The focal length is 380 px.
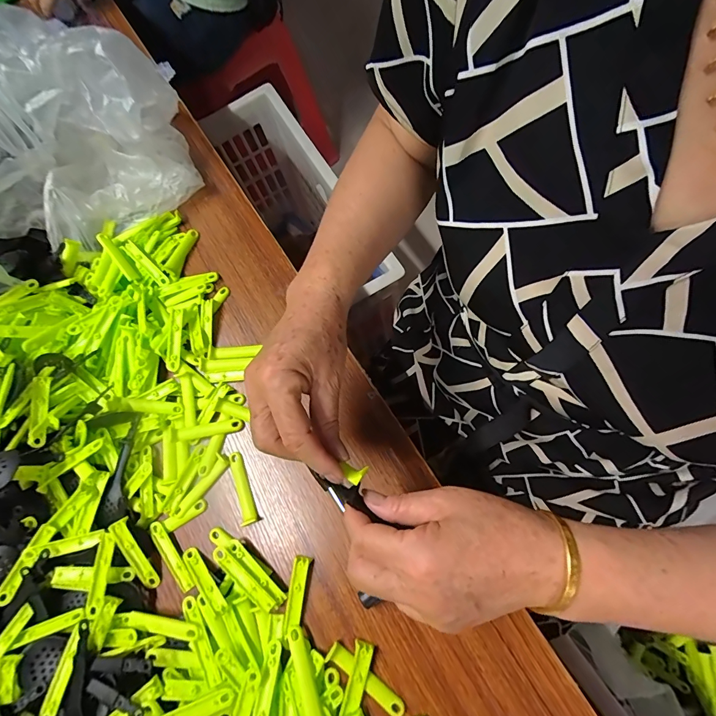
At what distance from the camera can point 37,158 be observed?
0.457 meters

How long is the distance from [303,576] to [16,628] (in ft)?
0.901

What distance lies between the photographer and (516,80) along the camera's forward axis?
0.196 metres

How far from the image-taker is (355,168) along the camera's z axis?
36.0 cm

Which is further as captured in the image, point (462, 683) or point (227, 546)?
point (227, 546)

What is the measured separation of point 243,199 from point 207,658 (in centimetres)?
52.9

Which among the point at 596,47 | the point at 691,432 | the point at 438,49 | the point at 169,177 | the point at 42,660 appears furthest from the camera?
the point at 169,177

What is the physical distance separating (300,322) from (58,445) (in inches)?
13.06

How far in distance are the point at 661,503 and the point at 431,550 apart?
1.162 feet

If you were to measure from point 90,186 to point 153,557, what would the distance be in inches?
18.97

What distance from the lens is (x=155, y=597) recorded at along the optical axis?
0.385 meters

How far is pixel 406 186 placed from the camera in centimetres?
34.8

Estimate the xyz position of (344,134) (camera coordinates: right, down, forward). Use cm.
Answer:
(-5.0, -83.9, 143.5)

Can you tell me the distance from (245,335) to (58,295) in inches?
8.58

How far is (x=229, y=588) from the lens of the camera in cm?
36.9

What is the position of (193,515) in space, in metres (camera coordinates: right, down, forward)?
(-0.174, 0.166, 0.403)

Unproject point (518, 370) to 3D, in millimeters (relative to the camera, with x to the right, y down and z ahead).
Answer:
(143, 11, 342)

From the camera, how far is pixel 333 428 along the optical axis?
291mm

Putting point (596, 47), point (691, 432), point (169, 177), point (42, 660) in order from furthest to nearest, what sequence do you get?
point (169, 177) → point (42, 660) → point (691, 432) → point (596, 47)

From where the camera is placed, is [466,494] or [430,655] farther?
[430,655]

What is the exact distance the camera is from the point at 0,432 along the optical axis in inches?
15.55

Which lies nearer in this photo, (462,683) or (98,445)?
(462,683)

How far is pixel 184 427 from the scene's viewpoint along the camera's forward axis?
0.427 m
